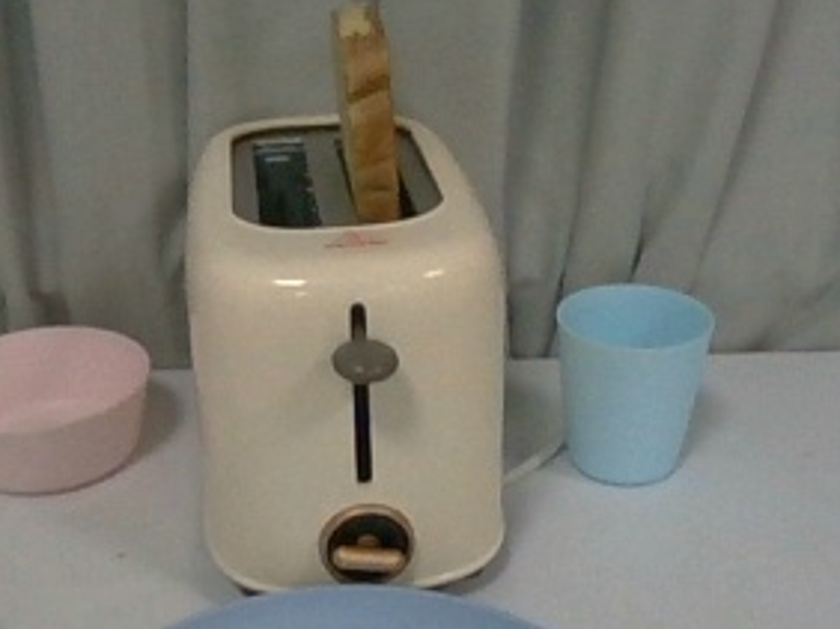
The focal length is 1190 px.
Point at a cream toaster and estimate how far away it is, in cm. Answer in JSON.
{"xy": [347, 338], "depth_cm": 45.7}
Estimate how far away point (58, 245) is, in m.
0.665
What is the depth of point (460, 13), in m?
0.581
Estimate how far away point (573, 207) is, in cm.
66.2
